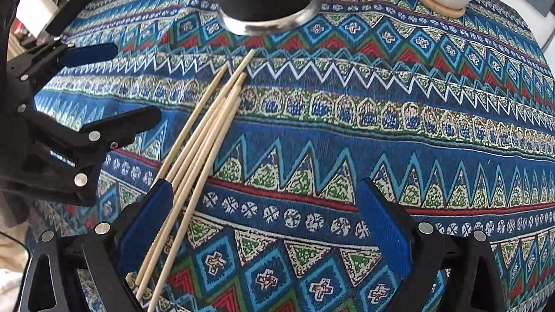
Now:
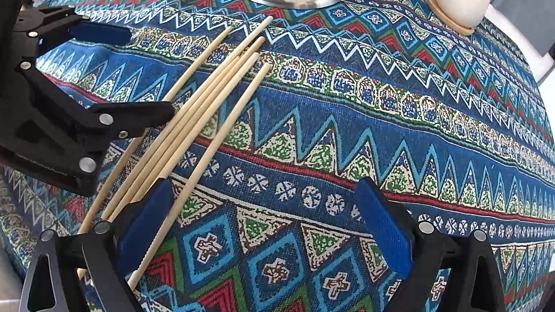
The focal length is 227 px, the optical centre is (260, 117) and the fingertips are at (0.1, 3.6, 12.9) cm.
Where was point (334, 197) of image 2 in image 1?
[313, 216]
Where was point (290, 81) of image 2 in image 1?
[271, 113]
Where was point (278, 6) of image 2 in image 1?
[258, 33]
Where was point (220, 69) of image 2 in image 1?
[210, 111]
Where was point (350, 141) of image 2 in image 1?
[327, 162]
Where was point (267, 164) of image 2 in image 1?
[255, 192]
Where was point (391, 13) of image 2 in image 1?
[370, 16]
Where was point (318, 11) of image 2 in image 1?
[295, 32]
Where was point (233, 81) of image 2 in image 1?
[220, 120]
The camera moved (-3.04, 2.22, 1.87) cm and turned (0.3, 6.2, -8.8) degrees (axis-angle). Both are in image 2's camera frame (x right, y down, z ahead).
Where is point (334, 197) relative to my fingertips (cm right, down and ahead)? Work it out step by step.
Same point in image 1: (313, 216)
Lens distortion: small
With the camera's turn undone = (313, 216) rotated by (-0.3, -6.2, 8.8) degrees = (272, 221)
Shift in x = 272 − 334 = -62 px
Pixels from centre = 272 − 260 = 12 px
Depth = (focal length × move right − pixels from centre × move ahead) / shift = (227 × (-3.04) − 12 × 1.87) / (-62) = (-690.08 − 22.44) / (-62) = -712.52 / (-62) = 11.5 cm
Right of the camera ≈ 4.1 cm
Down from the camera ≈ 4.4 cm
Offset = (right, down, depth) − fingertips = (4.1, 4.4, 11.5) − (0.1, 3.6, 12.9) = (4.0, 0.8, -1.4) cm
Would closing now pinch that exact spot? maybe
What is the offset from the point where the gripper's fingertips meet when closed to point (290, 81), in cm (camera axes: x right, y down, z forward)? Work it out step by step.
Same point in image 1: (271, 113)
Lens distortion: small
With the camera's turn undone = (271, 113) rotated by (-0.3, -6.2, 8.8) degrees = (247, 114)
Shift in x = 247 − 290 = -43 px
Pixels from centre = 247 − 260 = -13 px
Depth = (focal length × move right − pixels from centre × move ahead) / shift = (227 × (-3.04) − (-13) × 1.87) / (-43) = (-690.08 − (-24.31)) / (-43) = -665.77 / (-43) = 15.5 cm
Right of the camera = (x − centre x) × depth / focal length = (290 − 260) × 15.5 / 227 = 2.0 cm
Down from the camera = (y − centre y) × depth / focal length = (81 − 117) × 15.5 / 227 = -2.5 cm
Offset = (right, down, depth) − fingertips = (2.0, -2.5, 15.5) − (0.1, 3.6, 12.9) = (1.9, -6.1, 2.6) cm
Would closing now pinch that exact spot? no
